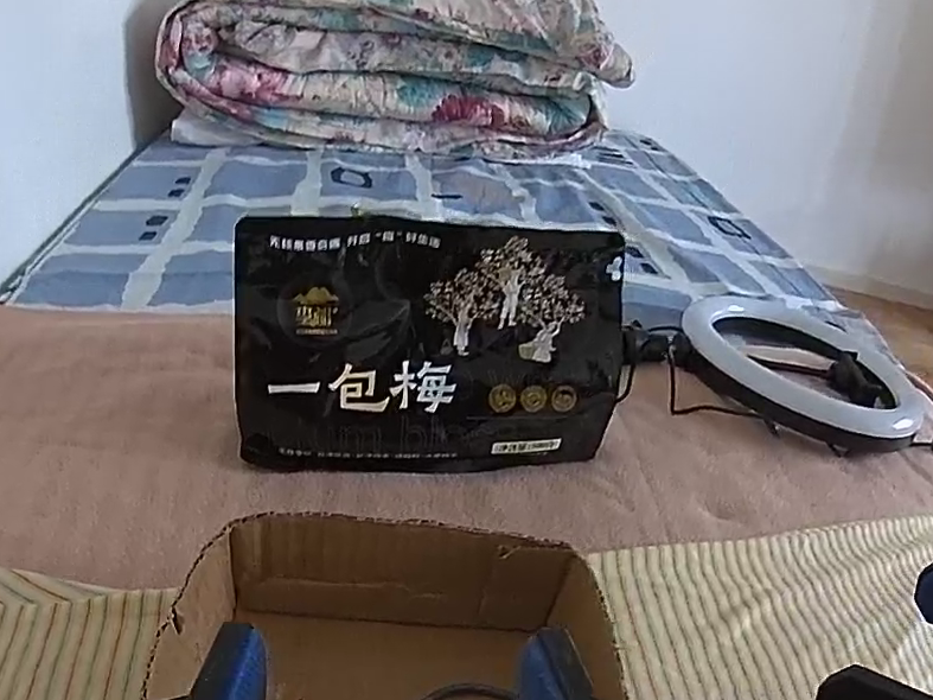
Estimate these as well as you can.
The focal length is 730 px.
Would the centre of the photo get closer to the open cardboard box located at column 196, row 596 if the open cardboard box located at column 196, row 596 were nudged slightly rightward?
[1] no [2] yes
2

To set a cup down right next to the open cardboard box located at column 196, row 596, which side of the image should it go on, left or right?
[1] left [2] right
1

